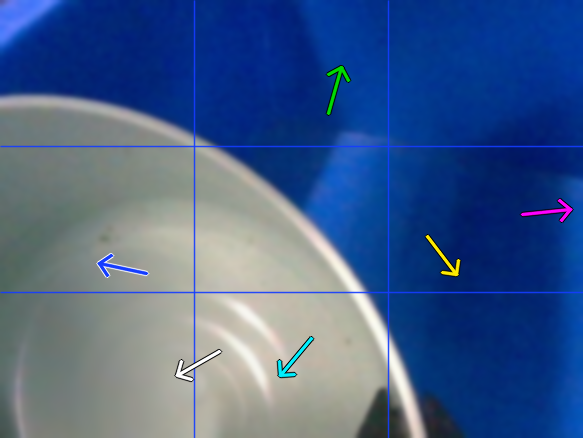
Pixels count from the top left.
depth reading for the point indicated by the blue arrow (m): 0.124
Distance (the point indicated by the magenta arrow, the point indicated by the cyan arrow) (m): 0.325
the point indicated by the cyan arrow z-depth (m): 0.114
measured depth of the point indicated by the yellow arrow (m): 0.346
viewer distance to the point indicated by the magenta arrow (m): 0.374
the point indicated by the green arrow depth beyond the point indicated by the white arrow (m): 0.281
